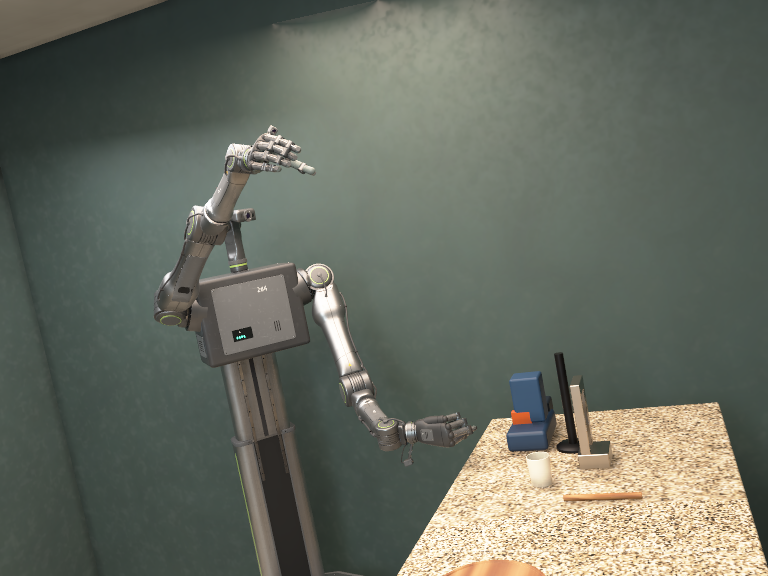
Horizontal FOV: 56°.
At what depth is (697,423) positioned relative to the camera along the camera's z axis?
6.811 feet

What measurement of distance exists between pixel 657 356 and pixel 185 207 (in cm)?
201.1

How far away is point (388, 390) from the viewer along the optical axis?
9.616ft

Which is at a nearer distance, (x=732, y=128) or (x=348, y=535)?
(x=732, y=128)

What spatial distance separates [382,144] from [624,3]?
0.976m

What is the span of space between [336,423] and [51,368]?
1529 millimetres

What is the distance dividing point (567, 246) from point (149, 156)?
182.7 centimetres

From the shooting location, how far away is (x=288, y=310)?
98.29 inches

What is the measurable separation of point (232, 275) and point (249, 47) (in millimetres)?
1044

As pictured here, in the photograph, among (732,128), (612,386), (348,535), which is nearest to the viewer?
(732,128)

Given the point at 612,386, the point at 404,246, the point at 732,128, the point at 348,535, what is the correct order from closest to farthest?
1. the point at 732,128
2. the point at 612,386
3. the point at 404,246
4. the point at 348,535

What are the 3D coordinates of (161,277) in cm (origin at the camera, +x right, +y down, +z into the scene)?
(-99.9, -4.7, 322.4)

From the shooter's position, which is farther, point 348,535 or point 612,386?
point 348,535

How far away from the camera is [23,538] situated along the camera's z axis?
10.739 ft

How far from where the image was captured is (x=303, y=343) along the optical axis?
252.5cm

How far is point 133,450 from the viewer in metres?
3.440

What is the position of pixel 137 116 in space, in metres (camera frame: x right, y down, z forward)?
(-1.075, -0.748, 3.132)

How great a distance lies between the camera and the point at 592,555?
146.5cm

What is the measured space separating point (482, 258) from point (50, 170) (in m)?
2.071

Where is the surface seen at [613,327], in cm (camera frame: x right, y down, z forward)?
(82.7, 14.2, 258.7)

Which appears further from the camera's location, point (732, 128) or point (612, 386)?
point (612, 386)

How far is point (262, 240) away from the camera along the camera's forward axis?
3.019 meters

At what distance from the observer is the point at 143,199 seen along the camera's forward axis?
319.0cm
